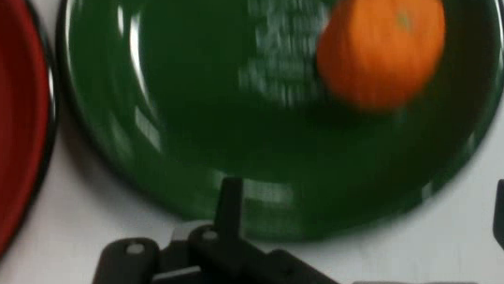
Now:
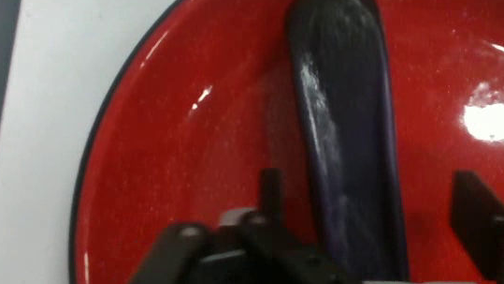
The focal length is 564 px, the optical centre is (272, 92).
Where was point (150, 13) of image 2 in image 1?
out of view
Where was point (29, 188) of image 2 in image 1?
out of view
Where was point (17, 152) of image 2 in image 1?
out of view
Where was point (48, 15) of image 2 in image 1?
out of view
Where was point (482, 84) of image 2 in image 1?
out of view
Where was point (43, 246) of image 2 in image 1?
out of view
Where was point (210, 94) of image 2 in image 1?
out of view
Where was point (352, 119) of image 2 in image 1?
out of view
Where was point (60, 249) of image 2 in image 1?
out of view
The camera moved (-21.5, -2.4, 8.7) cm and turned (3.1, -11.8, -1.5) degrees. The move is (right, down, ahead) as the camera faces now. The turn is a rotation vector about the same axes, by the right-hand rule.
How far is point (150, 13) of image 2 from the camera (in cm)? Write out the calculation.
In image 1: out of view, so can't triangulate
Depth by eye ≈ 26.6 cm
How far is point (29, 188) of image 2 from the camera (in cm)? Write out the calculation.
In image 1: out of view, so can't triangulate
Depth by eye ≈ 24.8 cm
